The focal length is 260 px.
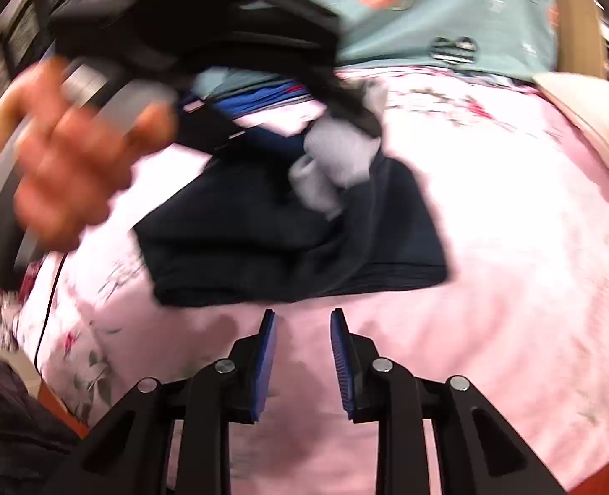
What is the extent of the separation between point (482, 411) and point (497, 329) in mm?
113

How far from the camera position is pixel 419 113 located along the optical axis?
0.373 m

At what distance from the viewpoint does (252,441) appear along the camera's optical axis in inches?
4.60

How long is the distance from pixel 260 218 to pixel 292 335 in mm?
78

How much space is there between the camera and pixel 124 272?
26.4cm

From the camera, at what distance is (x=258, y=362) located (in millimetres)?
81

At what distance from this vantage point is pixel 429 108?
1.246 ft

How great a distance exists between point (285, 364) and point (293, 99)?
0.450m

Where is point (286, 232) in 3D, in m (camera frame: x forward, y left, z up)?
(0.142, 0.010, 0.008)

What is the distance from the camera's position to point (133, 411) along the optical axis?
49 mm

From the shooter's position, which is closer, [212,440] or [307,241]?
[212,440]

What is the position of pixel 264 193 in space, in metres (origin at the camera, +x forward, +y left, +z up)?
(0.148, 0.023, 0.032)

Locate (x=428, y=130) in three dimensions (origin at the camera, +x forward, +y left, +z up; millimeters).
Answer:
(333, -190, 179)

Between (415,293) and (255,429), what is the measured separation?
13.5cm

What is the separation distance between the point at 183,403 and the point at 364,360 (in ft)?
0.202

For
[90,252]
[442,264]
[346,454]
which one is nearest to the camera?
[346,454]

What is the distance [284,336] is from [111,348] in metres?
0.177

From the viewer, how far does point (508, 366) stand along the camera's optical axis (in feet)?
0.360

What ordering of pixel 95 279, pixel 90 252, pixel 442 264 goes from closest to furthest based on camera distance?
pixel 442 264
pixel 95 279
pixel 90 252

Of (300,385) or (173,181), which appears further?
(173,181)

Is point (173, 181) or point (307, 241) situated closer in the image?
point (307, 241)

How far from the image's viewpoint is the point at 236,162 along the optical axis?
0.510 feet

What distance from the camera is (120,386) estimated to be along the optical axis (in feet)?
0.494
